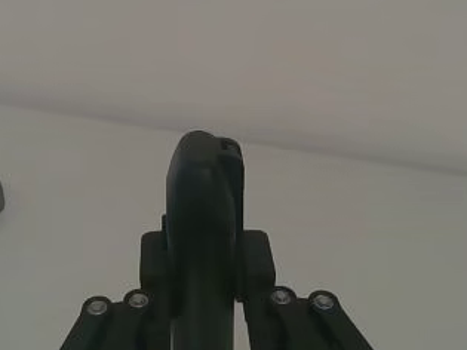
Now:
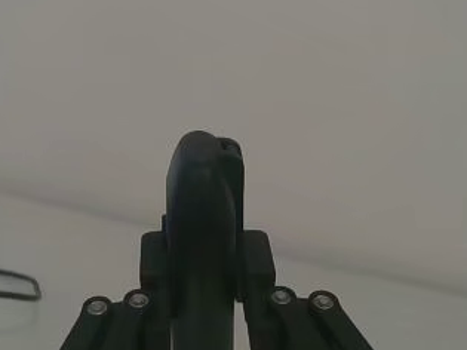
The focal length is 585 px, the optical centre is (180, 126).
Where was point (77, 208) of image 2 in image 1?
[43, 113]
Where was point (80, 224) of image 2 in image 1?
[46, 127]
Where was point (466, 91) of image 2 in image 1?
out of view
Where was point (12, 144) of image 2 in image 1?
out of view
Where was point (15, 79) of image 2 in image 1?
out of view
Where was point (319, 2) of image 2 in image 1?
out of view
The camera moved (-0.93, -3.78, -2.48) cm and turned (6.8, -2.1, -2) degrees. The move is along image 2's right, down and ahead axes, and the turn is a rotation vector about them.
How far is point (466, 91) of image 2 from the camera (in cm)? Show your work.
Same point in image 1: out of view, so can't triangulate
Depth: about 50.8 cm
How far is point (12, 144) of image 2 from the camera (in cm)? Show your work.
Same point in image 1: out of view, so can't triangulate
Depth: about 69.0 cm
